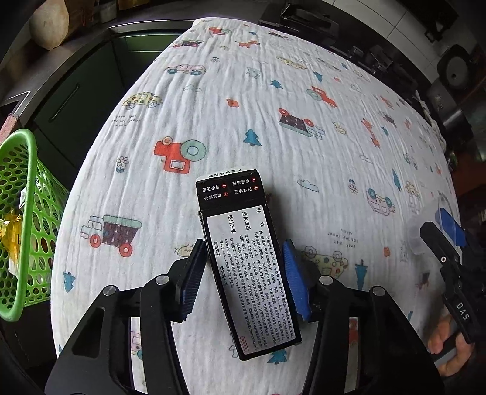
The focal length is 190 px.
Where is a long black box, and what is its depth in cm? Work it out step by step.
Pixel: (245, 259)
Edge pixels: (212, 271), (282, 253)
Size in the image = √((282 − 212)² + (271 − 253)²) = 72 px
Real size ≈ 4.4 cm
Depth = focal length × real size ÷ size in the image = 190 × 4.4 ÷ 72 = 11.6 cm
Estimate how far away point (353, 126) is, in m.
0.209
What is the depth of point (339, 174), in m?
0.174
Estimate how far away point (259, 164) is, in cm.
15.8
